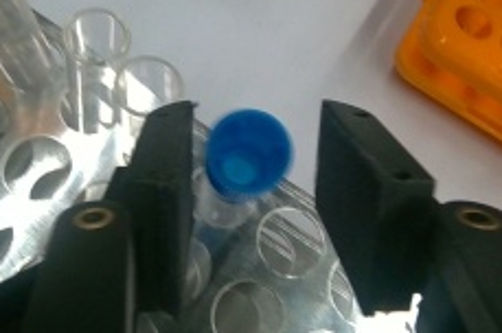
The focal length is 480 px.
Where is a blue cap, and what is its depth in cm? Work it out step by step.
Pixel: (248, 150)
Edges: (248, 110), (248, 198)
Size in the image = 198 - 110 = 88 px
True size ≈ 1.7 cm
Depth = focal length * true size / size in the image = 480 * 1.7 / 88 = 9.3 cm
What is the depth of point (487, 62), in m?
0.198
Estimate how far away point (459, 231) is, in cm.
6.7
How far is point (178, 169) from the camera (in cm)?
7.7
